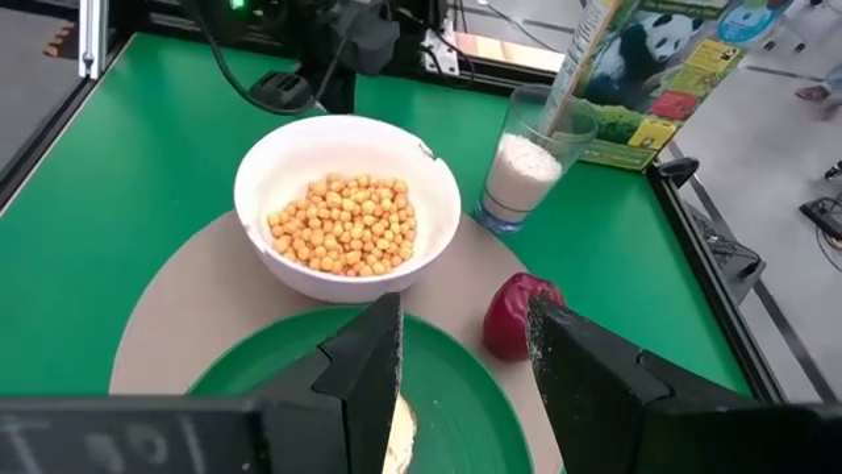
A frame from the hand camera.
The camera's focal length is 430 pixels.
<question>In the wrist camera image, what side-to-side and up-down translation aligns the tool tip with the red fruit seen at x=504, y=327 in meters? Just the number. Use signs: + is right and down.</question>
<answer>[+0.053, +0.131]</answer>
<question>How far must the end effector move forward until its tips are level with the red fruit seen at x=504, y=327 in meters? Just the number.</question>
<answer>0.202</answer>
